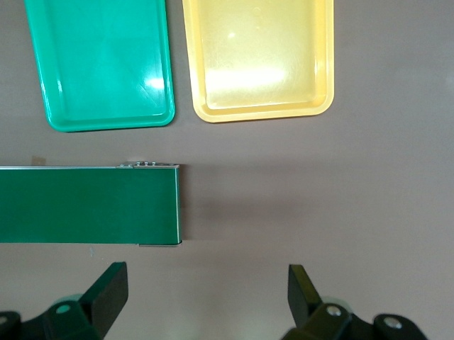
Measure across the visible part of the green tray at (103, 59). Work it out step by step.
Actual size ≈ 25.0 cm
Opposite edges: (37, 66), (169, 58)
Apparent size = sqrt((169 - 37)^2 + (66 - 58)^2) = 132 px
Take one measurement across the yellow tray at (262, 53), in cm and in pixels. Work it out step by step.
Actual size ≈ 26.7 cm
Opposite edges: (189, 61), (333, 61)
Apparent size = 333 - 189 = 144 px
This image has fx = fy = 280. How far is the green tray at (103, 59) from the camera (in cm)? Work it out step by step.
Distance from the camera = focal length * actual size / apparent size = 280 * 25.0 / 132 = 53.0 cm
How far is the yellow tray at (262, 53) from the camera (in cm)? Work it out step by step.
Distance from the camera = focal length * actual size / apparent size = 280 * 26.7 / 144 = 51.9 cm
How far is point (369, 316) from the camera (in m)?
0.629
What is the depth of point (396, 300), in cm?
62.0
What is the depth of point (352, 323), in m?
0.101
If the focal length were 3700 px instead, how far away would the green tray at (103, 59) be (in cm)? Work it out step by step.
Distance from the camera = focal length * actual size / apparent size = 3700 * 25.0 / 132 = 700.8 cm
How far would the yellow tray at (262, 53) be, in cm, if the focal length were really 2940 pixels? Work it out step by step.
Distance from the camera = focal length * actual size / apparent size = 2940 * 26.7 / 144 = 545.1 cm
